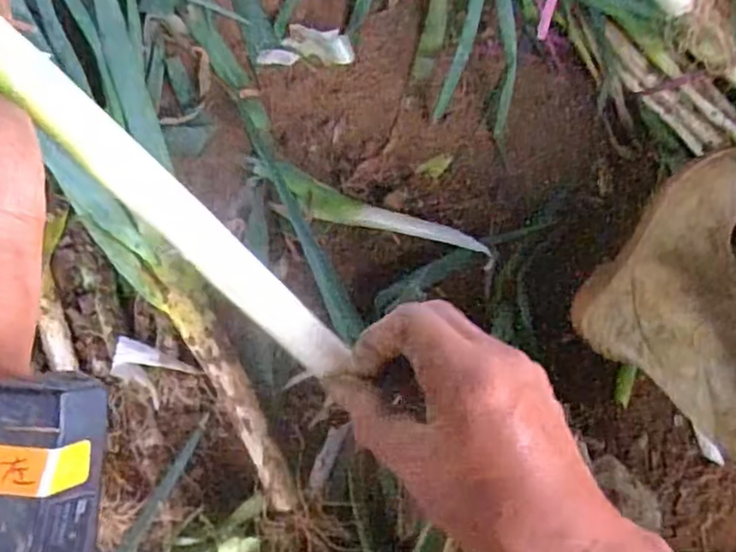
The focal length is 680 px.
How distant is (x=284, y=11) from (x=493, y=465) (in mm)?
810

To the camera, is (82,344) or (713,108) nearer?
(82,344)

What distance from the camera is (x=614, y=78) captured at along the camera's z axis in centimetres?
84.8

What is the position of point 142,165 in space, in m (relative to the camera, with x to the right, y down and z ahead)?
(-0.097, -0.048, 0.290)

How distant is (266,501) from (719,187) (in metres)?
0.550

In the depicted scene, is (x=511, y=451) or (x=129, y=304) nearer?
(x=511, y=451)

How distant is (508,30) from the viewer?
31.79 inches

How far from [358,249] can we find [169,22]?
1.342 ft

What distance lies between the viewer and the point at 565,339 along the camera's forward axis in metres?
0.732

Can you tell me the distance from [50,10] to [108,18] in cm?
7.2

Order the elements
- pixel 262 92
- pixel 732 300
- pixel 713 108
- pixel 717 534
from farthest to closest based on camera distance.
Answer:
pixel 262 92 > pixel 713 108 > pixel 717 534 > pixel 732 300

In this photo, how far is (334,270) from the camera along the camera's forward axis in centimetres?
77.7

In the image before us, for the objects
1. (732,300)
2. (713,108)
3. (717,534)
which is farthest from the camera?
(713,108)

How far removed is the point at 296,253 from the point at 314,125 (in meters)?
0.187

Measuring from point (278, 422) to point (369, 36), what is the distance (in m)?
0.542

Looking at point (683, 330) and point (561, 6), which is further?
point (561, 6)

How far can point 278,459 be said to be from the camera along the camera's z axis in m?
0.674

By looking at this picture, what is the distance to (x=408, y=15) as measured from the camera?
935 mm

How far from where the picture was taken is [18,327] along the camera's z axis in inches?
8.99

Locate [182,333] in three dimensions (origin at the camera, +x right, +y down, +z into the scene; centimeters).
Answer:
(-19.7, 6.1, 71.2)

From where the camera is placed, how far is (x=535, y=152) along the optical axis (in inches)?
35.15

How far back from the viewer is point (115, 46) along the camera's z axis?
32.30 inches

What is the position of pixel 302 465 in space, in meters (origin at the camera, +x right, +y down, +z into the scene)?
(-0.066, 0.189, 0.672)
